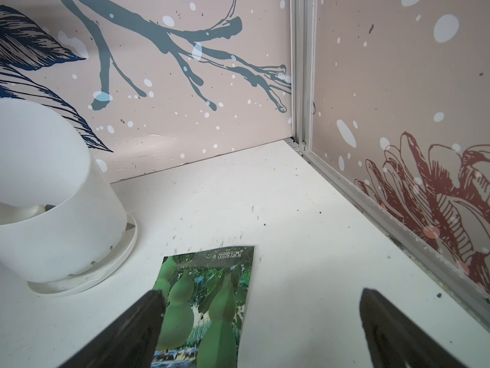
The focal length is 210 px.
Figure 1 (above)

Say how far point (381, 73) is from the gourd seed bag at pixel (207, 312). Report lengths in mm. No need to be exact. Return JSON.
{"answer_mm": 377}
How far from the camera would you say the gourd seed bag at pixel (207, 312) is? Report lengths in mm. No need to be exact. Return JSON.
{"answer_mm": 209}
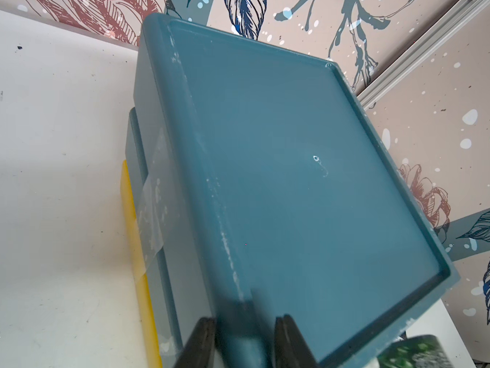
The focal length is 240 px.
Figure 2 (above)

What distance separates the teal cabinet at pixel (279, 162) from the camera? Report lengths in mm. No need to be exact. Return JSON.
{"answer_mm": 161}
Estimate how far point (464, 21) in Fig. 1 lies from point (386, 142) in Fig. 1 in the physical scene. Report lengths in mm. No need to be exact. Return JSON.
{"answer_mm": 152}
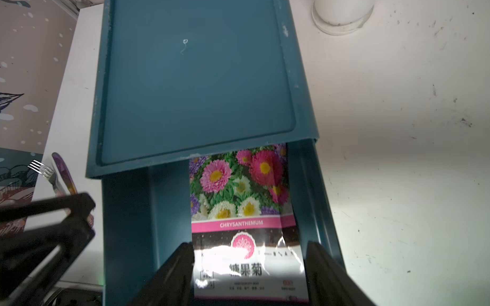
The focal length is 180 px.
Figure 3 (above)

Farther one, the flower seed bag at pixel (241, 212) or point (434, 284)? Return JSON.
{"answer": "point (434, 284)"}
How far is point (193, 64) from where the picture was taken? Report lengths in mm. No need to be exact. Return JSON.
{"answer_mm": 146}
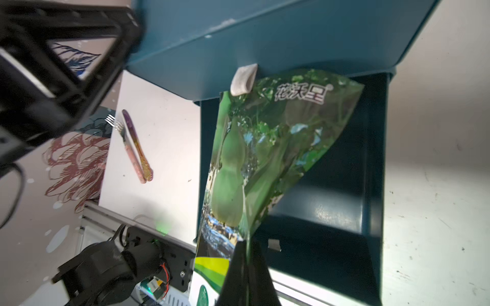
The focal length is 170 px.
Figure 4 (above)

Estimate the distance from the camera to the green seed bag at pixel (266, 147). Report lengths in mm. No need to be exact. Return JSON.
{"answer_mm": 104}
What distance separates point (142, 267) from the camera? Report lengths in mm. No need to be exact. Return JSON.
{"answer_mm": 319}
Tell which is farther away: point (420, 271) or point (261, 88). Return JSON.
{"answer": "point (420, 271)"}
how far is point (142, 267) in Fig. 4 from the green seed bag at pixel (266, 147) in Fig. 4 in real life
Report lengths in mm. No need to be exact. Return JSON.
{"answer_mm": 357}
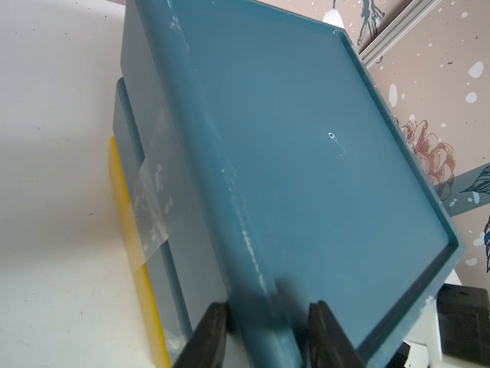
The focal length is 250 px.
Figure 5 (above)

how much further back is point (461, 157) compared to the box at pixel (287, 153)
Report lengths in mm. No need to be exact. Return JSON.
{"answer_mm": 464}
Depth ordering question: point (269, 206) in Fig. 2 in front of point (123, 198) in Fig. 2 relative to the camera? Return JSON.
{"answer": true}
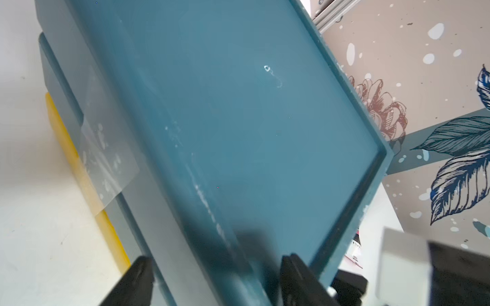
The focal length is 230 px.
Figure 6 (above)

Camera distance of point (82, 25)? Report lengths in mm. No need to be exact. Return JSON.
{"answer_mm": 85}
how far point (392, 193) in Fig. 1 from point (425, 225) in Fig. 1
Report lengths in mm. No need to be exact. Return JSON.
{"answer_mm": 64}
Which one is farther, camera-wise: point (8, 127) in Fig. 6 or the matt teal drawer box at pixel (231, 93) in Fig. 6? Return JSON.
{"answer": "point (8, 127) in Fig. 6"}
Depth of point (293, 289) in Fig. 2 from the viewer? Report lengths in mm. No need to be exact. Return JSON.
{"answer_mm": 126}
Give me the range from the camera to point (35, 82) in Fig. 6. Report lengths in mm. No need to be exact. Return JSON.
{"answer_mm": 245}
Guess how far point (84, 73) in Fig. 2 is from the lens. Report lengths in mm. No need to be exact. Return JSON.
{"answer_mm": 374}
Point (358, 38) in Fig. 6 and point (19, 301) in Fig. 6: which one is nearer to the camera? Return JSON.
{"answer": "point (19, 301) in Fig. 6"}
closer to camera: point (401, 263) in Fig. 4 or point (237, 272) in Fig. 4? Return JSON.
{"answer": "point (237, 272) in Fig. 4"}
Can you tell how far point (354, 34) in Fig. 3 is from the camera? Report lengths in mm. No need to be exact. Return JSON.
{"answer_mm": 359}
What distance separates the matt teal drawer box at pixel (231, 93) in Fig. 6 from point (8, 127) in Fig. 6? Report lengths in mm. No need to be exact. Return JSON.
{"answer_mm": 267}
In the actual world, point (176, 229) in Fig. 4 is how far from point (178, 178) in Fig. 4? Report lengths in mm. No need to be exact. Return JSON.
{"answer_mm": 103}
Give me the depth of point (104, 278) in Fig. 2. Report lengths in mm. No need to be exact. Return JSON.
{"answer_mm": 264}
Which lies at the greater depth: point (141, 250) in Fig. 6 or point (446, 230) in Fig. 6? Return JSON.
{"answer": "point (446, 230) in Fig. 6"}
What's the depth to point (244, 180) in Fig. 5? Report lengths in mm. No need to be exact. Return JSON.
{"answer_mm": 109}
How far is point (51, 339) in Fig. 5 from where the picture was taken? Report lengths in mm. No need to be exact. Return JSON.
{"answer_mm": 234}
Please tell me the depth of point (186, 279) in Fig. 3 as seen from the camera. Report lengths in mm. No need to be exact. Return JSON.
{"answer_mm": 87}
